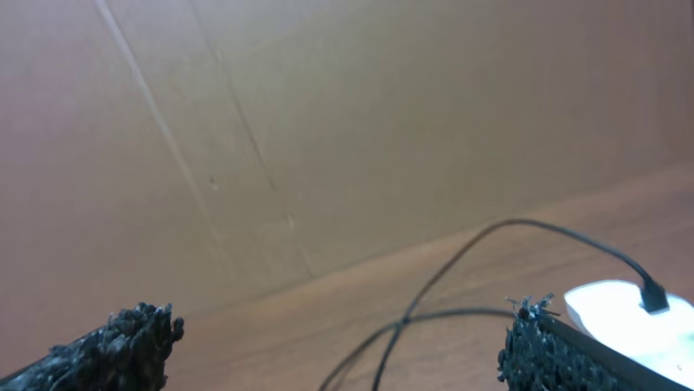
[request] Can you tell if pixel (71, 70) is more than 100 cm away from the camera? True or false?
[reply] False
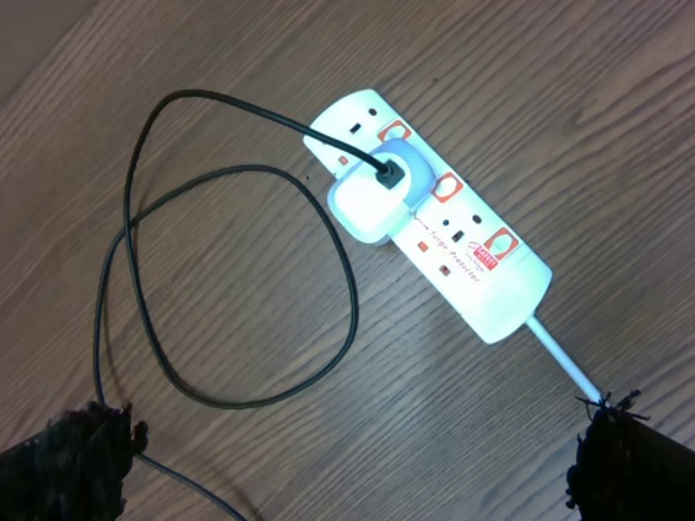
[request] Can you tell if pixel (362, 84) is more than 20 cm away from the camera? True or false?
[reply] True
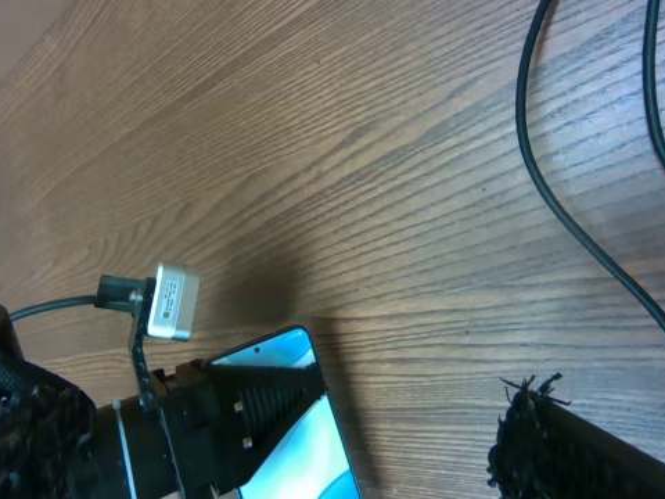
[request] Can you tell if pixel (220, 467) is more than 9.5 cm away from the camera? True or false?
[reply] True
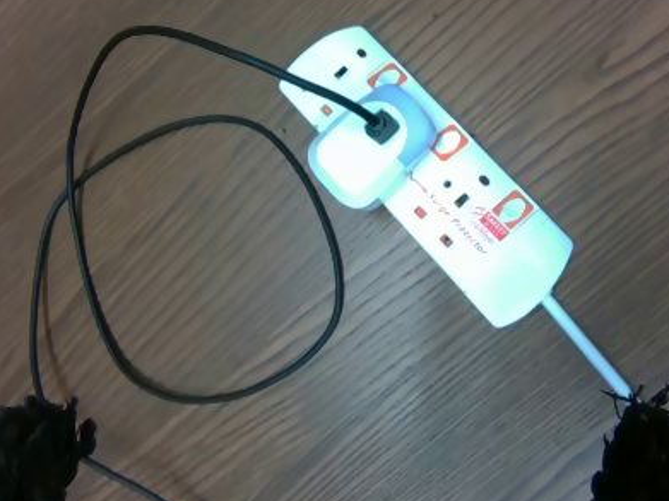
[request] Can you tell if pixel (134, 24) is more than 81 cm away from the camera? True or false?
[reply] False
